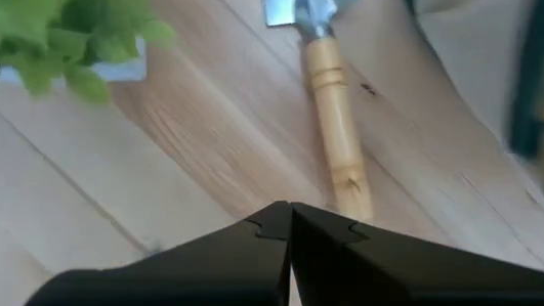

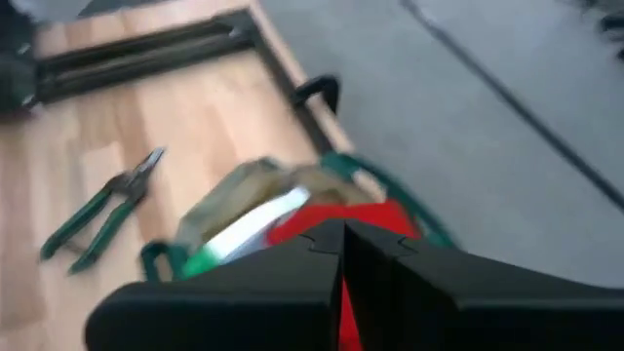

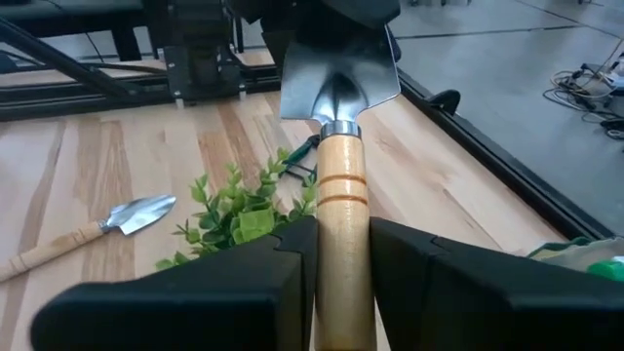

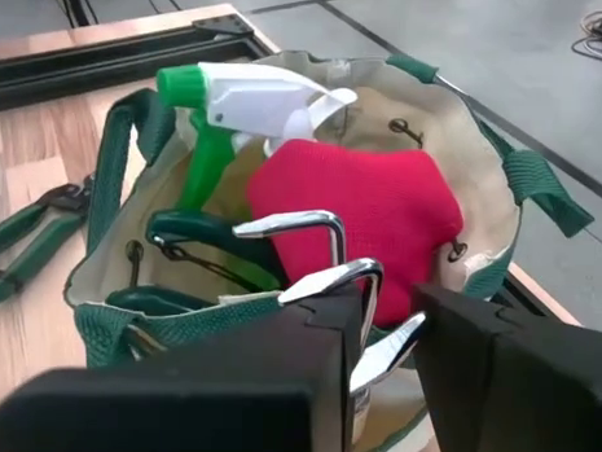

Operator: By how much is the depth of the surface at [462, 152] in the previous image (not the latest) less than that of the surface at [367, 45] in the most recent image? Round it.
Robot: 205 cm.
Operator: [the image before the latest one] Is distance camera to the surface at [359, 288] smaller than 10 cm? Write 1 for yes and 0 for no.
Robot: 1
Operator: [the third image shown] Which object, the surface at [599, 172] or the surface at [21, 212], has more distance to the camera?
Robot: The surface at [599, 172].
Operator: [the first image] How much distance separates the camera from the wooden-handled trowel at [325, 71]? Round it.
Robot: Approximately 17 cm.
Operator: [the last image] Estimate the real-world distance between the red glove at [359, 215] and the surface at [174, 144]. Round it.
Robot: Approximately 9 cm.
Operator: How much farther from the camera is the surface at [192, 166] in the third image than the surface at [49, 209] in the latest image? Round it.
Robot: 8 cm.
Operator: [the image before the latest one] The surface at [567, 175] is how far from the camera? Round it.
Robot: Approximately 194 cm.
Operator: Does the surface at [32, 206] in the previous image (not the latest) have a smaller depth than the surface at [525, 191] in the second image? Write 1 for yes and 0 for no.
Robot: 1
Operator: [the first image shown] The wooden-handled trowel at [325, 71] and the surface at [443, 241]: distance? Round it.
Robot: Approximately 12 cm.
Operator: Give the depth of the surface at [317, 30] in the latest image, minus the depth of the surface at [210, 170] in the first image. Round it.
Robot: 255 cm.
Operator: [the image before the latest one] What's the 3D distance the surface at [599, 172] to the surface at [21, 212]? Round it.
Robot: Approximately 271 cm.
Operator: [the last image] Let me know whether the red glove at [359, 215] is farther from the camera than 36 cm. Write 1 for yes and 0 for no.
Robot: 0
